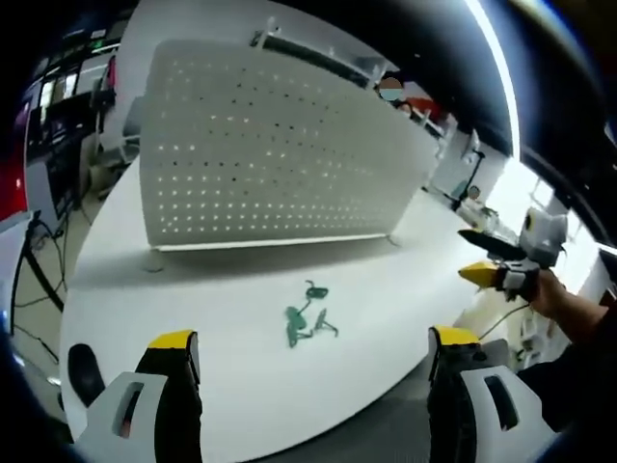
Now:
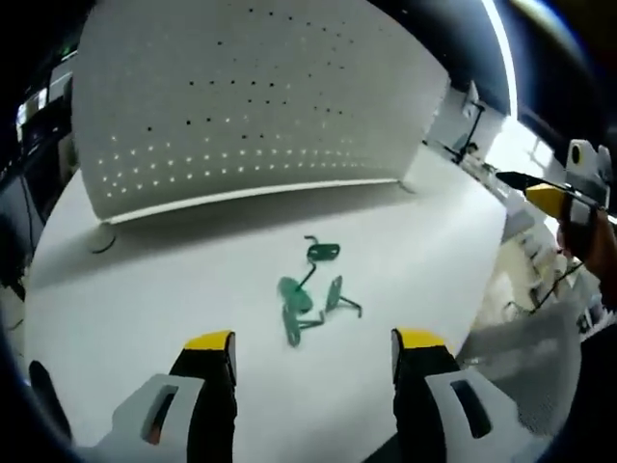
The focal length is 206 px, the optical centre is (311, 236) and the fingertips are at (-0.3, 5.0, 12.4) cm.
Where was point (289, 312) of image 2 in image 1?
[291, 328]
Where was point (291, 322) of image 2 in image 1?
[292, 333]
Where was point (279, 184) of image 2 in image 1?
[291, 238]
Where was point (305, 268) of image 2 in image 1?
[303, 302]
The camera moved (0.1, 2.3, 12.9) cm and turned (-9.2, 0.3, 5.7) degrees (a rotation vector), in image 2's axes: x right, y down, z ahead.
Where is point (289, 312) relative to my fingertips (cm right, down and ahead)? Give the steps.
Match in image 1: (291, 328)
Lens distortion: too large to triangulate
Depth by eye ~ 19.5 cm
Right of the camera ~ -2.2 cm
Down from the camera ~ 7.7 cm
From the fingertips = (right, down, depth) - fingertips = (-2.2, 7.7, 19.5) - (-0.3, 5.0, 12.4) = (-1.9, 2.7, 7.1) cm
If I closed now, would that point be between the fingertips? no
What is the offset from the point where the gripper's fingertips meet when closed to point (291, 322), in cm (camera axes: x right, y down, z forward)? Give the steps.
Match in image 1: (292, 333)
Lens distortion: too large to triangulate
Depth by eye ~ 18.7 cm
Right of the camera ~ -2.0 cm
Down from the camera ~ 8.4 cm
From the fingertips = (right, down, depth) - fingertips = (-2.0, 8.4, 18.7) - (-0.3, 5.0, 12.4) = (-1.7, 3.4, 6.3) cm
If I closed now, would that point be between the fingertips? no
